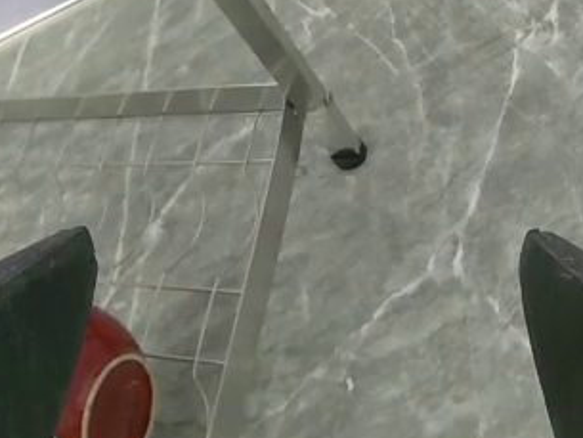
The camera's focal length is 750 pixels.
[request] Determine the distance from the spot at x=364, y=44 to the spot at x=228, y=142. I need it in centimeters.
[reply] 12.0 centimeters.
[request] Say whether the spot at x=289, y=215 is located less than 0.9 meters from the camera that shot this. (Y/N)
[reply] Y.
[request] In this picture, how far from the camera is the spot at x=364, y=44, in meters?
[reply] 0.533 meters.
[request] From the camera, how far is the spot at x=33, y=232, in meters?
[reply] 0.577 meters.
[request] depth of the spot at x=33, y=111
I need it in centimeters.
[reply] 54.1 centimeters.
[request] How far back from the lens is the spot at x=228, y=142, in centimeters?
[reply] 54.0 centimeters.
